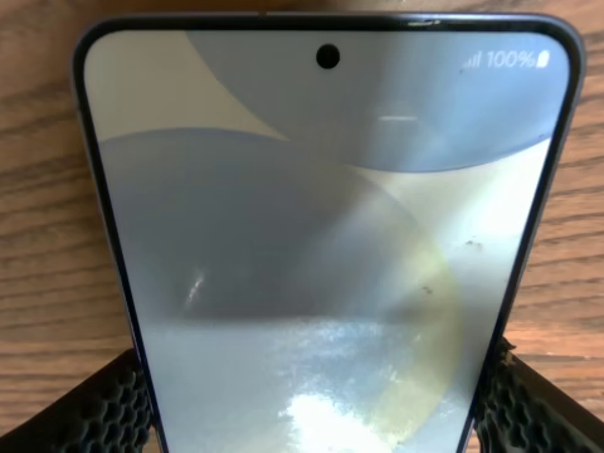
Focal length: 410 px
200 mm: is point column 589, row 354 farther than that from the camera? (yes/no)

no

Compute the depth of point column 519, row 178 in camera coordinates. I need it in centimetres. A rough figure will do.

7 cm

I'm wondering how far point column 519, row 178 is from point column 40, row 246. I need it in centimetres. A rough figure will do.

11 cm

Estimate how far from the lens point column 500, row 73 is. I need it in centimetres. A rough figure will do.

6 cm

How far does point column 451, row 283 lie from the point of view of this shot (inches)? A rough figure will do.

3 in

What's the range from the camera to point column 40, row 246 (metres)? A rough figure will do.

0.11 m

